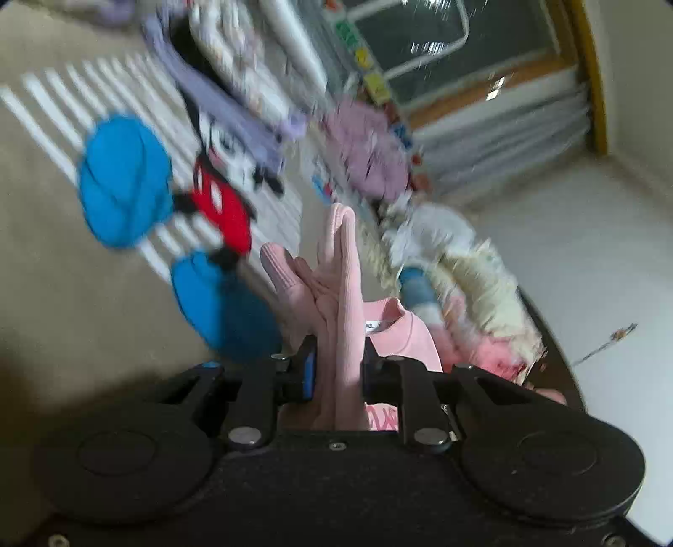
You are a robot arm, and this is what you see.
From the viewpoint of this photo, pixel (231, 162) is 32 centimeters away.
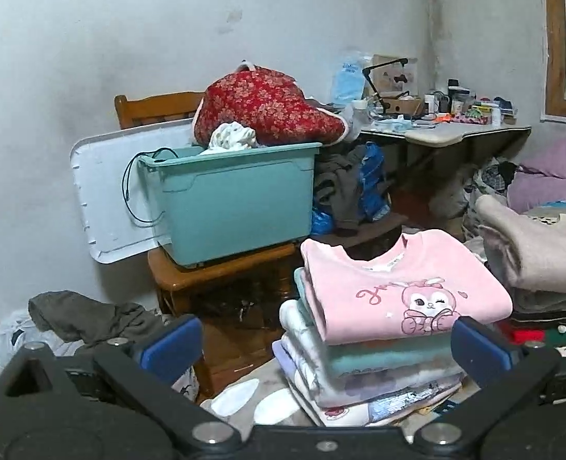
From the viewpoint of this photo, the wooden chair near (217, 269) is 107 centimeters away.
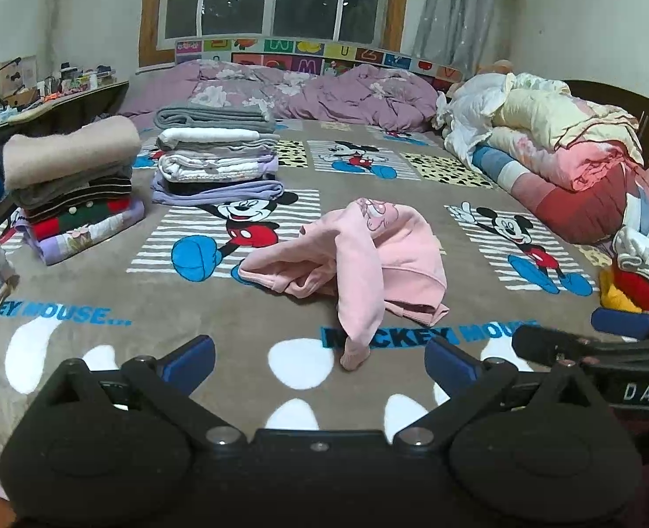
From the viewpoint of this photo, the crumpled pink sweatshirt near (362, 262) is 32 centimeters away.
